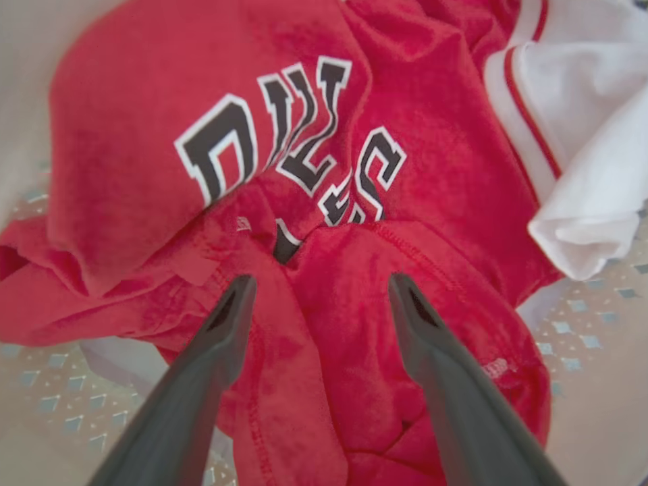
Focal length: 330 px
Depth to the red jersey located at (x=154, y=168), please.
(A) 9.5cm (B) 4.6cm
A
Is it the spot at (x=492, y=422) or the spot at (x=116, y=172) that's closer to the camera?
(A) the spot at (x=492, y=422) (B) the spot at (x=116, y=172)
A
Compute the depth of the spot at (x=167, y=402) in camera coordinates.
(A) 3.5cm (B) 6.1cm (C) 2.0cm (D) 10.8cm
B
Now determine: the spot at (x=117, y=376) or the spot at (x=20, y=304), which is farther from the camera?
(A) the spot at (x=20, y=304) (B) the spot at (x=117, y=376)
B
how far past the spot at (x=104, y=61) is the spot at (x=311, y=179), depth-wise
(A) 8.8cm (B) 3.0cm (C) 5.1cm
C
